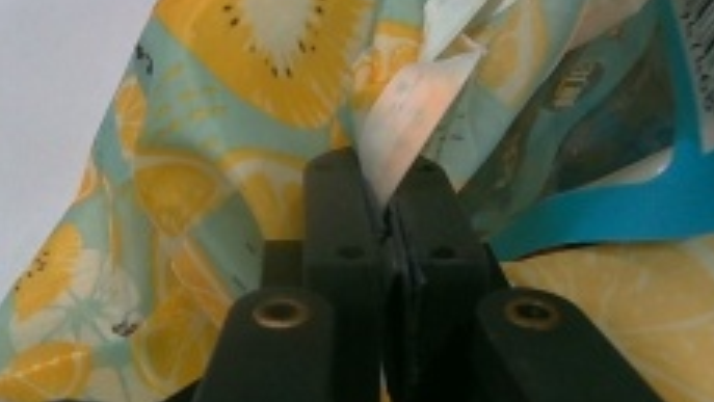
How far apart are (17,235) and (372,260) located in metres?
0.160

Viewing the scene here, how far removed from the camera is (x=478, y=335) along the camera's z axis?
0.241ft

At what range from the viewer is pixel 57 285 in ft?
0.598

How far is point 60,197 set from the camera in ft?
0.690

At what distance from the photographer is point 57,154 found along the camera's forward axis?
21.5 centimetres

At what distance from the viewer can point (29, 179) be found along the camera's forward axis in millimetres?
209

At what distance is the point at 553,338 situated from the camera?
7.0 centimetres

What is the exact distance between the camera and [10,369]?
0.173m

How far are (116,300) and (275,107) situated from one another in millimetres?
85

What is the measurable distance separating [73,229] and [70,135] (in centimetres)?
4.1

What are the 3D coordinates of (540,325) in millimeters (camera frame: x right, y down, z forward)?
(19, 13, 73)

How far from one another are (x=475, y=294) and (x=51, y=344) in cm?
13.6

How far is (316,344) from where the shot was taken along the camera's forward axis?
0.224 feet

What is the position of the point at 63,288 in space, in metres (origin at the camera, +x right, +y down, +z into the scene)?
(-0.081, 0.024, 0.182)

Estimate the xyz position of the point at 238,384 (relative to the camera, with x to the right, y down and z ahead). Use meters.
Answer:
(-0.011, 0.017, 0.062)

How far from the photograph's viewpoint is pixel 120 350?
0.570 feet
